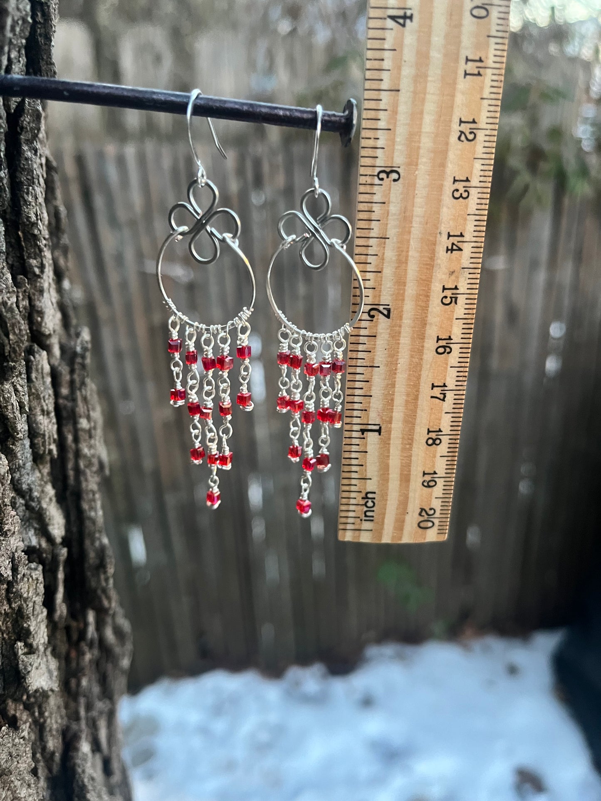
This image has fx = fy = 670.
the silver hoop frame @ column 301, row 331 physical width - 1.8 cm
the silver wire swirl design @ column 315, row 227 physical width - 1.4 cm
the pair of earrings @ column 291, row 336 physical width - 3.7 cm
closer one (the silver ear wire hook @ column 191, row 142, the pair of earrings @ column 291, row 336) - the silver ear wire hook
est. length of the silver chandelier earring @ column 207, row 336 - 8.2 cm
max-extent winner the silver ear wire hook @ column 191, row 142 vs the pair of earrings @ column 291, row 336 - the pair of earrings
